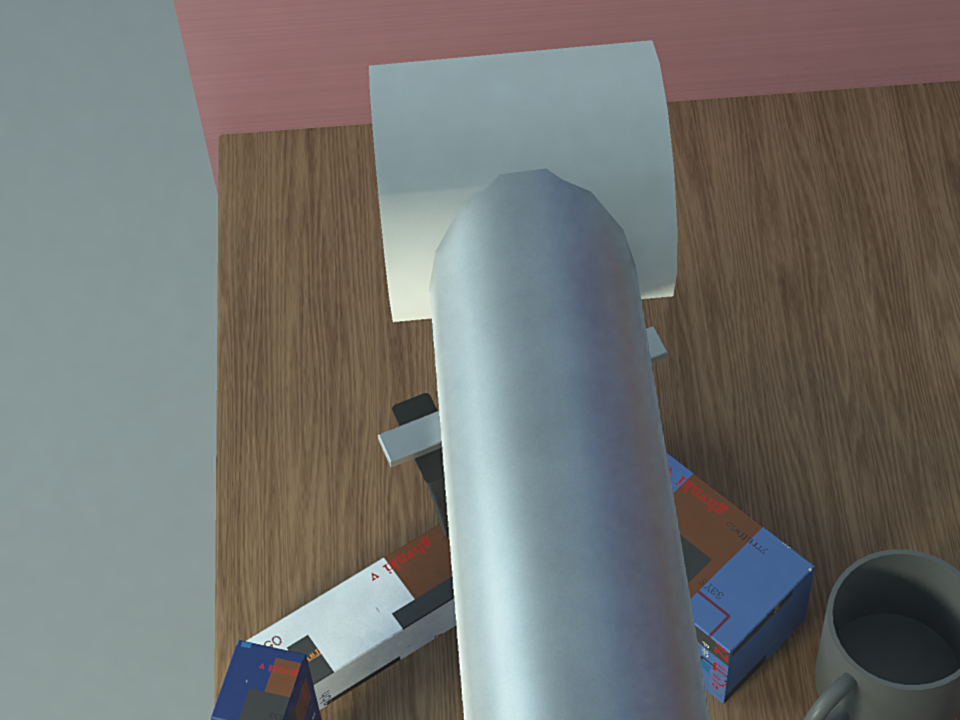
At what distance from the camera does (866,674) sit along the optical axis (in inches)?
46.73

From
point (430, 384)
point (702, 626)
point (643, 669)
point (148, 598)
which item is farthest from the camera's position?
point (148, 598)

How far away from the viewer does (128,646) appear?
7.525ft

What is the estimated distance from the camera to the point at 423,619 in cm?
126.8

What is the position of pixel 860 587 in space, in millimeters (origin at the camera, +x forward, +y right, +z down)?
(1252, 221, 132)

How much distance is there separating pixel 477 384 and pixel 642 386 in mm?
53

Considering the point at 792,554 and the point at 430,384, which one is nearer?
the point at 792,554

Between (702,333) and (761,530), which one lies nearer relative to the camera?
(761,530)

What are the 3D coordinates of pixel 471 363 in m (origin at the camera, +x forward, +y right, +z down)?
(0.689, -0.003, 0.001)

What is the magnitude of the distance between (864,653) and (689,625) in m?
0.67

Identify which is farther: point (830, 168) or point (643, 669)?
point (830, 168)

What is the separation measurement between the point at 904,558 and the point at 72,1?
1857 mm

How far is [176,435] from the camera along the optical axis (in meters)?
2.44

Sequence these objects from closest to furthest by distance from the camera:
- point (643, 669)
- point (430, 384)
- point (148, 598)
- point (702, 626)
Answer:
1. point (643, 669)
2. point (702, 626)
3. point (430, 384)
4. point (148, 598)

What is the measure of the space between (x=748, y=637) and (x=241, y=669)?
0.31m

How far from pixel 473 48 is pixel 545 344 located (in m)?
0.81

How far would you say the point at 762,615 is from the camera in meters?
1.22

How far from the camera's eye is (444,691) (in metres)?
1.28

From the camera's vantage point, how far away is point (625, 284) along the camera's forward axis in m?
0.72

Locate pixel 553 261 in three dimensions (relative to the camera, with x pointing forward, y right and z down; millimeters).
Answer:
(703, 24, -32)

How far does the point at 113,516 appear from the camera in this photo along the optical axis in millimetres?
2383

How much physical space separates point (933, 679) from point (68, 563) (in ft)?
4.27

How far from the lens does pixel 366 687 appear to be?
4.201 ft
